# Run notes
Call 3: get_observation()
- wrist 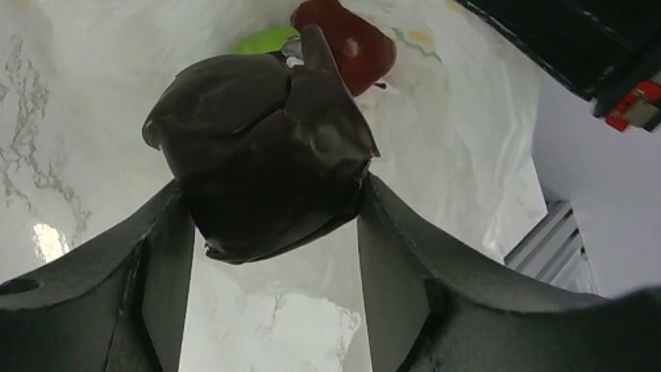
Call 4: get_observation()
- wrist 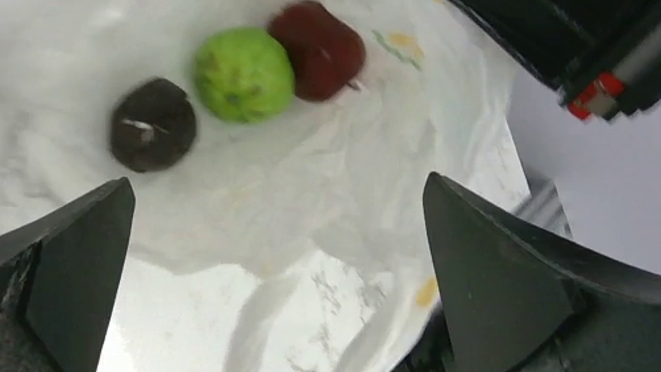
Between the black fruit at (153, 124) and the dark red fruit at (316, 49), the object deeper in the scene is the dark red fruit.
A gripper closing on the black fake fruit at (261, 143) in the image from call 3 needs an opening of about 5.0cm.
